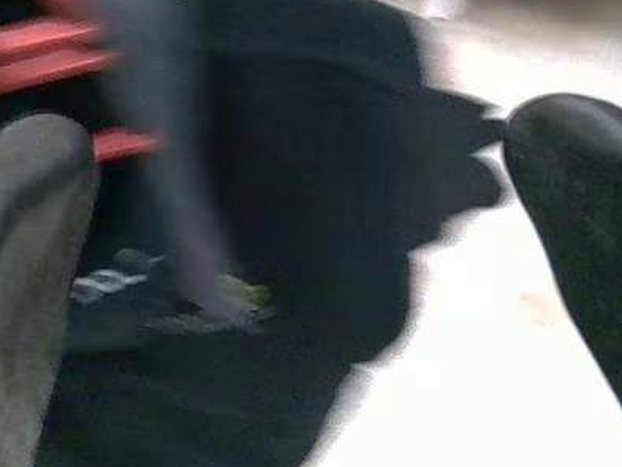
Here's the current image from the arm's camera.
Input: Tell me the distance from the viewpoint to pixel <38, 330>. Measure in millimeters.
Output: The camera is 74 millimeters from pixel <38, 330>.
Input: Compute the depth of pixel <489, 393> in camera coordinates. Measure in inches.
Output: The depth is 35.8 inches.
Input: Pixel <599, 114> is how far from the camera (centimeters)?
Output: Roughly 8.7 centimeters.
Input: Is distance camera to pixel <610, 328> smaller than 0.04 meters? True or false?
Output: false
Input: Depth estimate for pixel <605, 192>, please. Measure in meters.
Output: 0.082 meters, roughly.
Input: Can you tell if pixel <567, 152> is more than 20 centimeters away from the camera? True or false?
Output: false
